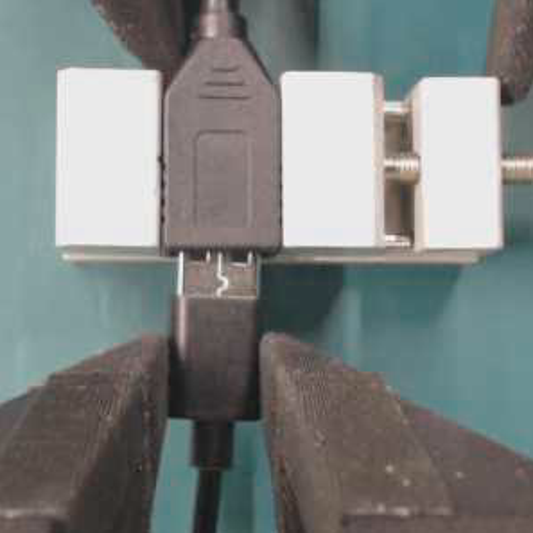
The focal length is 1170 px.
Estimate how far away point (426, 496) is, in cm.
9.1
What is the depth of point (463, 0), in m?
0.189
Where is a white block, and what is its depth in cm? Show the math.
Location: (106, 108)
Opposite edges: (108, 70), (108, 253)
Size in pixels = 253 - 70 = 183 px
Real size: about 2.5 cm
Depth = focal length * real size / size in pixels = 1170 * 2.5 / 183 = 16.0 cm
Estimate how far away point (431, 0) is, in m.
0.189
